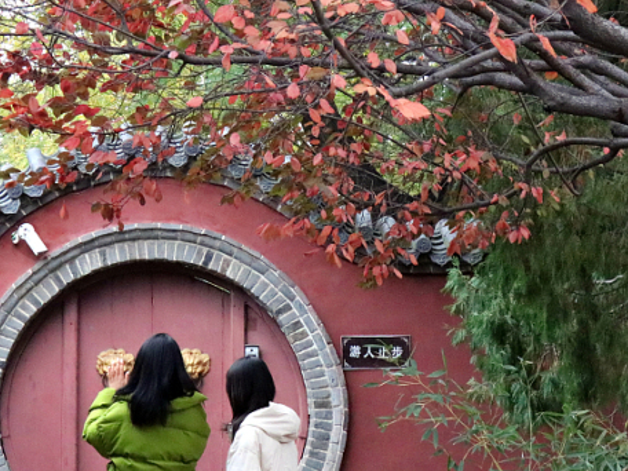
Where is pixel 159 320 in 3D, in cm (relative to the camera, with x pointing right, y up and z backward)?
(-104, -57, -800)

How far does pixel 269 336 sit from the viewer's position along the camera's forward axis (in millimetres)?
8083

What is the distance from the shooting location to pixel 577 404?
6.64 metres

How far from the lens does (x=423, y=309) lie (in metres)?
8.07

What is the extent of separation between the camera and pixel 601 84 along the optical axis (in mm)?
4462

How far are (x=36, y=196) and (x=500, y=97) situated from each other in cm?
316

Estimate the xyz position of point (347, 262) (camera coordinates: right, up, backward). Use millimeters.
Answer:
(223, -180, -8066)

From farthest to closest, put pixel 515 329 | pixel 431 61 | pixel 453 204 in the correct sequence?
pixel 515 329
pixel 453 204
pixel 431 61

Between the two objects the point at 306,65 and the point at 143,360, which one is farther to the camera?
the point at 143,360

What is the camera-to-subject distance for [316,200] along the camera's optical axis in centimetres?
618

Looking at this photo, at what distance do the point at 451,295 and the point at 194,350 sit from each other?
1732 millimetres

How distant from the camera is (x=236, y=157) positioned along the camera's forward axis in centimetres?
755

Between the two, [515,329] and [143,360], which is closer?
[143,360]

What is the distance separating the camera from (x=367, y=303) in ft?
26.4

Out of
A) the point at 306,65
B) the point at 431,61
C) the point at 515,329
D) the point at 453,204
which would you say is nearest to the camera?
the point at 306,65

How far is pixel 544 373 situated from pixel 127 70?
3637mm

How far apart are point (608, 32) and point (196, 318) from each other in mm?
4687

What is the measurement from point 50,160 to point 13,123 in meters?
0.82

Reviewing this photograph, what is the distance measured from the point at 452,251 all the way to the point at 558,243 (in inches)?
26.1

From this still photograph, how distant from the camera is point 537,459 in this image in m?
4.52

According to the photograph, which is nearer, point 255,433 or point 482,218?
point 255,433

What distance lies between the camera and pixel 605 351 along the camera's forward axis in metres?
6.39

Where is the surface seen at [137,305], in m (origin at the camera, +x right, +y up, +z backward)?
(-1.19, -0.46, -8.01)
